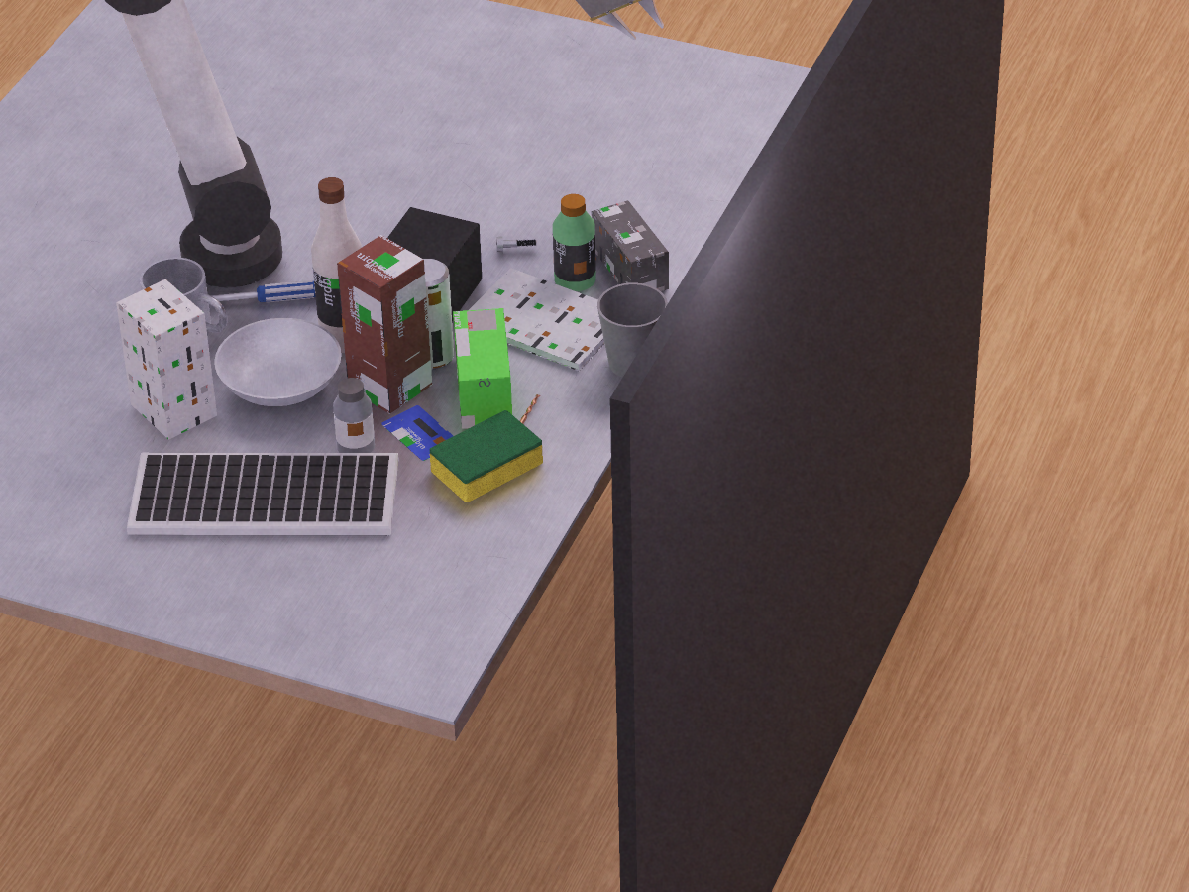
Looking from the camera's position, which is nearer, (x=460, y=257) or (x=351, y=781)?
(x=460, y=257)

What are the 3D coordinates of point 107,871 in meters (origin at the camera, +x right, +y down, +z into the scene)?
(-0.627, 0.548, 4.316)

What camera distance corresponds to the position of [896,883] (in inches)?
168.32

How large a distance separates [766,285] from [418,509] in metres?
0.545

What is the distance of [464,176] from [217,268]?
1.224 feet

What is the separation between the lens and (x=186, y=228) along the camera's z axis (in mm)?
4195

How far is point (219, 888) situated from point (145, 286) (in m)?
0.793

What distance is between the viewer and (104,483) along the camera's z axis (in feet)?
12.763

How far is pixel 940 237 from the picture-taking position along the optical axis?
4.296 metres

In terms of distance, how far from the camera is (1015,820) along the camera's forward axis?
4353mm

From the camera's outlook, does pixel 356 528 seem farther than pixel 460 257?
No

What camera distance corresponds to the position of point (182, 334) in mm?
3868

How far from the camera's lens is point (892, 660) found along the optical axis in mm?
4577

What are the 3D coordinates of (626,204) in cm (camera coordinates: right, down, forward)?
(4.0, -30.0, 417.3)

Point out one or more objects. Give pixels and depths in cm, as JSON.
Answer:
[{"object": "bowl", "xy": [277, 361], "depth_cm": 404.4}, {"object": "bottle", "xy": [353, 418], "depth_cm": 387.5}]

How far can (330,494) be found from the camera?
3.843 metres

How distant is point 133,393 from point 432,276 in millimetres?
382

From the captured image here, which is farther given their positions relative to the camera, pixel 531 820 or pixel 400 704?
pixel 531 820
